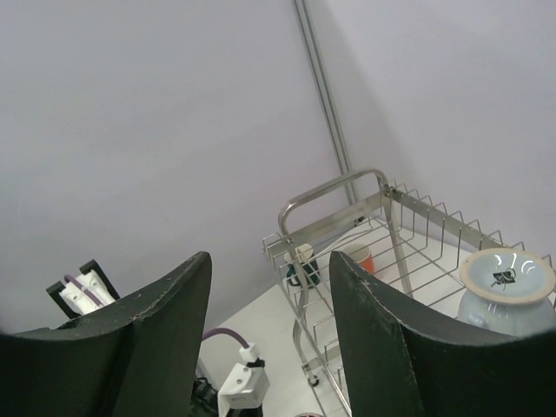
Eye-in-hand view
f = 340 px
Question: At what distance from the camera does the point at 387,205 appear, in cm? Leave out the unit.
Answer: 59.4

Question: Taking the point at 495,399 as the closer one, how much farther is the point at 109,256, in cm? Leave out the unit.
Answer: 78.5

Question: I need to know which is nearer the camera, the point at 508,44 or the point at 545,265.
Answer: point at 545,265

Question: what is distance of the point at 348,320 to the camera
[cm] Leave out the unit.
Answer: 11.1

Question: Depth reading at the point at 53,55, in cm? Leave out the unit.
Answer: 67.4

